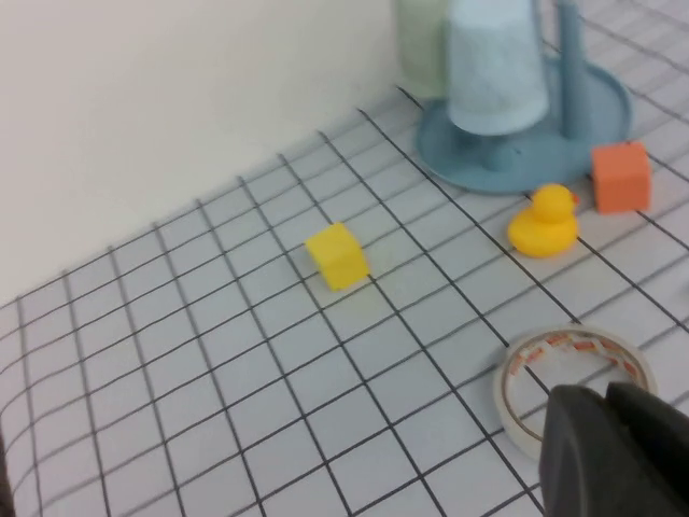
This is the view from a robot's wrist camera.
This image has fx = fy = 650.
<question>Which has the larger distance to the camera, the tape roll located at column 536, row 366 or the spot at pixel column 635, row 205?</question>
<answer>the spot at pixel column 635, row 205</answer>
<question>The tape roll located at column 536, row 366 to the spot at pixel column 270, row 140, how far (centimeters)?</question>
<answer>about 37.2 cm</answer>
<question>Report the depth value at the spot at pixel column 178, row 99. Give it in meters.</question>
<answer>about 0.606 m</answer>
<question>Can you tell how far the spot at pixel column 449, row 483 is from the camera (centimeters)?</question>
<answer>about 39.8 cm</answer>
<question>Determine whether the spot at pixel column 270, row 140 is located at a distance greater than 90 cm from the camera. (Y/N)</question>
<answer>N</answer>
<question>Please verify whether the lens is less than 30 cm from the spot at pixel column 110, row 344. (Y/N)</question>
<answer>N</answer>
